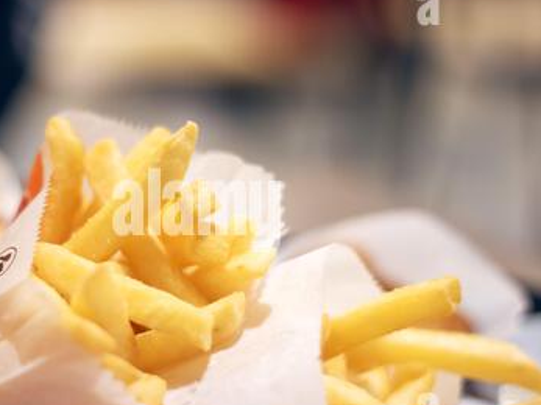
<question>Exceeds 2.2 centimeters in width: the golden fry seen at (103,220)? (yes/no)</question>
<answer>no</answer>
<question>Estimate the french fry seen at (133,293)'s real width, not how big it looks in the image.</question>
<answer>1.1 centimeters</answer>
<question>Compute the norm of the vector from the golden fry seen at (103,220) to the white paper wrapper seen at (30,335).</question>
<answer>4.6 centimeters</answer>
